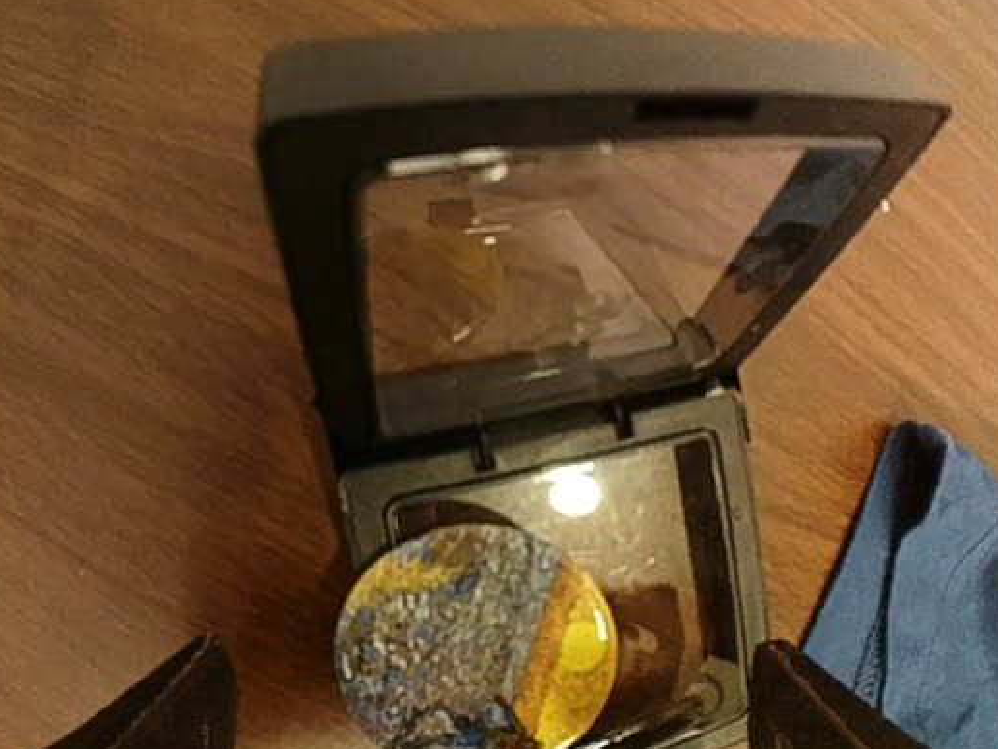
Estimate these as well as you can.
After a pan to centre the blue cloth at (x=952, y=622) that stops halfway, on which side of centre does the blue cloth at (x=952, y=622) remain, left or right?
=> right
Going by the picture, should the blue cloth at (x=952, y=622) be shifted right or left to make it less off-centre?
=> left
